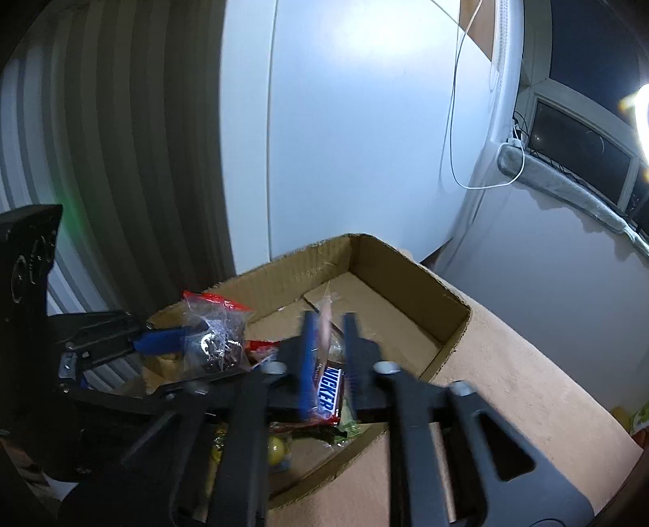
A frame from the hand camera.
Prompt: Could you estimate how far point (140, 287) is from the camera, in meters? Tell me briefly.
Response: Point (140, 287) is at a depth of 0.280 meters.

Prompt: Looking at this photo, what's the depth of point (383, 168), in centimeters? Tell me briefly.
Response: Looking through the camera, point (383, 168) is about 29.1 centimeters away.

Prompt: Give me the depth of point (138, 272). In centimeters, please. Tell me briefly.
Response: The camera sees point (138, 272) at a depth of 26.8 centimeters.

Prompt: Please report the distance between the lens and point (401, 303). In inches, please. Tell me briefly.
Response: The estimated depth of point (401, 303) from the camera is 10.7 inches.

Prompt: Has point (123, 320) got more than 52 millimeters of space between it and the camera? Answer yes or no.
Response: Yes.

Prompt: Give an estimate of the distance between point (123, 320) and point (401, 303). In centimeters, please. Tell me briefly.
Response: A string stretched from point (123, 320) to point (401, 303) would measure 27.0 centimeters.

